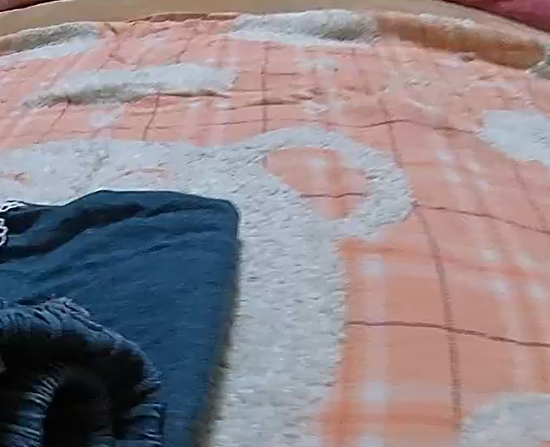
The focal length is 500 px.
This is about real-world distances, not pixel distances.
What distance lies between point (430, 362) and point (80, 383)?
0.117 meters

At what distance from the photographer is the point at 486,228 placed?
0.745 feet

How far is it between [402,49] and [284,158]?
238 millimetres

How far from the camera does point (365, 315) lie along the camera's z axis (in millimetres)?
182

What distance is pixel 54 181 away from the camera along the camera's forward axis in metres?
0.269

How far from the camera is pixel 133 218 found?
0.189m

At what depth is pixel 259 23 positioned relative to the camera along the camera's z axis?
18.95 inches

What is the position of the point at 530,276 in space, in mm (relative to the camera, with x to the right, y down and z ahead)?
(115, 17, 201)

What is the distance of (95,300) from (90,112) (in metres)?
0.222

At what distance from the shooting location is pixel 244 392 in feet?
0.511

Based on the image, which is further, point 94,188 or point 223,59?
point 223,59

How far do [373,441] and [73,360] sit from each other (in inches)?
3.62

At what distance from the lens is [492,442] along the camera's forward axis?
0.455 ft

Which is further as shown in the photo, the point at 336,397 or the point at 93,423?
the point at 336,397

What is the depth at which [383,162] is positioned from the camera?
269 millimetres

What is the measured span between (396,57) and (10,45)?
0.437 meters

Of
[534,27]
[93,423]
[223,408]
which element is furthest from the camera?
[534,27]

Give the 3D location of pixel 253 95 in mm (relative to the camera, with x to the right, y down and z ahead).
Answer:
(-12, -90, 343)

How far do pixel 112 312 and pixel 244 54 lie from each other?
0.316 m

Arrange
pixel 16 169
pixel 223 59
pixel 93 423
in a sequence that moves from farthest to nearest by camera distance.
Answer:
pixel 223 59 → pixel 16 169 → pixel 93 423

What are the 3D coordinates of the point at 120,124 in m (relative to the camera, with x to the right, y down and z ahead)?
(-0.100, -0.069, 0.321)

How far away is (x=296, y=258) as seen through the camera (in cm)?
20.8
